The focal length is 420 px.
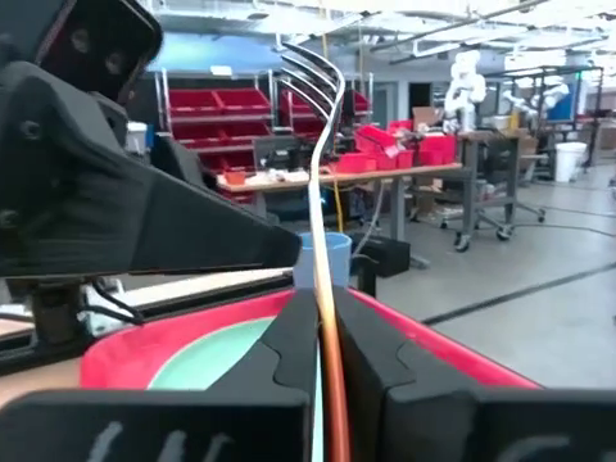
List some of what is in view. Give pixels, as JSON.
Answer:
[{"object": "fork", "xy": [320, 149]}]

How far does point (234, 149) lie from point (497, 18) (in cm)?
403.9

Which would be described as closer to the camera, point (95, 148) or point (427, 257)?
point (95, 148)

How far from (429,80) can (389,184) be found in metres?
3.033

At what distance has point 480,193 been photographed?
141.09 inches

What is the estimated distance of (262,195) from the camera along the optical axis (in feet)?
9.220

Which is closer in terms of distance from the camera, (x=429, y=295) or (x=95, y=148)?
(x=95, y=148)

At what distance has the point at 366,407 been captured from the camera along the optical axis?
0.219 ft

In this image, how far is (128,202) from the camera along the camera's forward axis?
11.6 cm

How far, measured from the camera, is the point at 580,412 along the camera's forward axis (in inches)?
1.44

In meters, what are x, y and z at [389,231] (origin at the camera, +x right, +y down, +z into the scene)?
(0.649, 0.006, 3.434)

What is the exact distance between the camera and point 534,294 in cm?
262.8

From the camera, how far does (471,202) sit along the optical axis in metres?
3.411

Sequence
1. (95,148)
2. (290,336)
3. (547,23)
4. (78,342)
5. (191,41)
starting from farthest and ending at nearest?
1. (547,23)
2. (191,41)
3. (78,342)
4. (95,148)
5. (290,336)

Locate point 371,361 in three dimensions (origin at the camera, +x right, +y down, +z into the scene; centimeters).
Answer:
(1.0, 2.1, 6.6)

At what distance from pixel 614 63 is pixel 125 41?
666.7 cm

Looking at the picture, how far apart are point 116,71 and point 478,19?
20.788 feet

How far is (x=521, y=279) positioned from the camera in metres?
2.874
